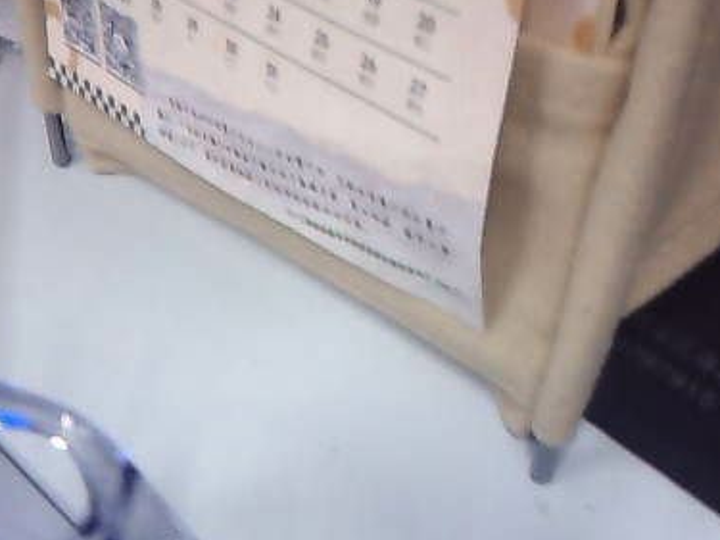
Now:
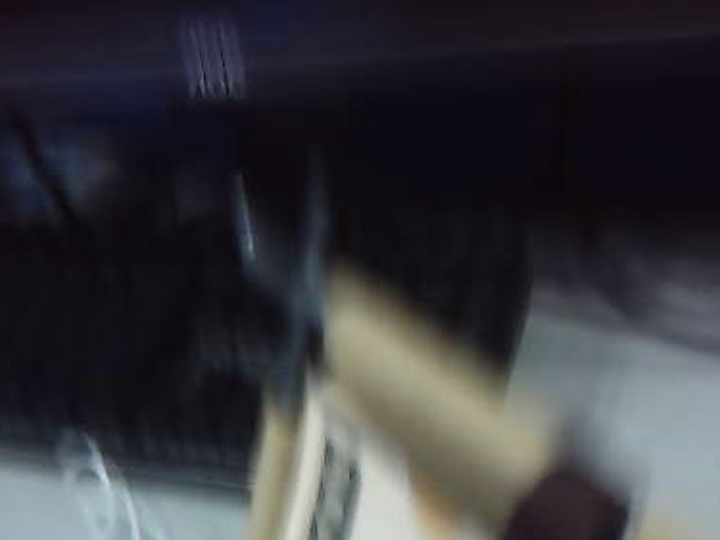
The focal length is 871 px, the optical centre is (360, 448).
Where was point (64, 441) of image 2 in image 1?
out of view
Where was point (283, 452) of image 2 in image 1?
out of view
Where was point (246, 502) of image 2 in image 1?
out of view
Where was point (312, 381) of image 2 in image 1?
out of view
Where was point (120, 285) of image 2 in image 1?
out of view
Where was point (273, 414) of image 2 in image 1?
out of view
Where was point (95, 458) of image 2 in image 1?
out of view
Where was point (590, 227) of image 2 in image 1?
out of view
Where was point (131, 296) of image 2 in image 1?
out of view
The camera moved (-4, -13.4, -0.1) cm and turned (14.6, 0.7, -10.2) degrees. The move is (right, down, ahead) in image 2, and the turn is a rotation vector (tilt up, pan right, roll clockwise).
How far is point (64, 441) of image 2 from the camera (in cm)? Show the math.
Same point in image 1: out of view, so can't triangulate
Depth ≈ 37.2 cm
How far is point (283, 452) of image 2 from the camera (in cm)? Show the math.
Same point in image 1: out of view, so can't triangulate
Depth ≈ 23.6 cm
